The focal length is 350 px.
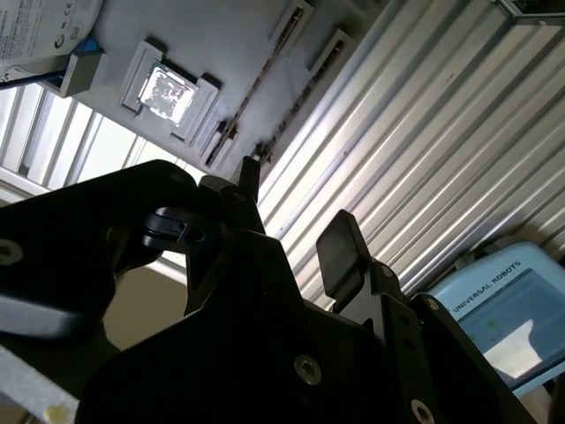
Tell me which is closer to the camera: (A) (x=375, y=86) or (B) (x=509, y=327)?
(A) (x=375, y=86)

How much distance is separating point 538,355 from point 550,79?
30.9 cm

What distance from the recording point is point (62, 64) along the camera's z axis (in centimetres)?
23.9

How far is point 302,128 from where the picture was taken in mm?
301

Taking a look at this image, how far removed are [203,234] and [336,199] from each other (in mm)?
243

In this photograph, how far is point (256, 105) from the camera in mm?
284

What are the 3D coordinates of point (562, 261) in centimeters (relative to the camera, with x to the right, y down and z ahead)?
(30.5, 5.4, 37.4)

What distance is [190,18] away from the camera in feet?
0.830

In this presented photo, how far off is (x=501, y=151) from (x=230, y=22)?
0.259 metres

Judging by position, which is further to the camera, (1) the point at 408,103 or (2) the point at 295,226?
(2) the point at 295,226

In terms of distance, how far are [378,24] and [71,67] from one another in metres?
0.222

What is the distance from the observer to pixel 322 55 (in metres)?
0.249

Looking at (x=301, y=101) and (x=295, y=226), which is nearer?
(x=301, y=101)

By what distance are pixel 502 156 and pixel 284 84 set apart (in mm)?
210

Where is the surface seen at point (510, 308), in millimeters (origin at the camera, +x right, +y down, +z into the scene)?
(240, 102, 363)

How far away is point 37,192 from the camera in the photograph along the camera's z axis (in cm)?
33.0

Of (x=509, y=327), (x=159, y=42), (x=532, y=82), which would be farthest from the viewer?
(x=509, y=327)

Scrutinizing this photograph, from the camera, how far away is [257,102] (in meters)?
0.282

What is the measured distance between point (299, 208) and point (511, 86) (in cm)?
20.8

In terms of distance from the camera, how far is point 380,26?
0.864ft

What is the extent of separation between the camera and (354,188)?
1.087ft

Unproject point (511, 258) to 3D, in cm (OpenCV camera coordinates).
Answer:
(21.9, 4.5, 33.0)

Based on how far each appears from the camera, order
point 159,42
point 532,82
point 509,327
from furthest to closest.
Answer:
point 509,327
point 532,82
point 159,42
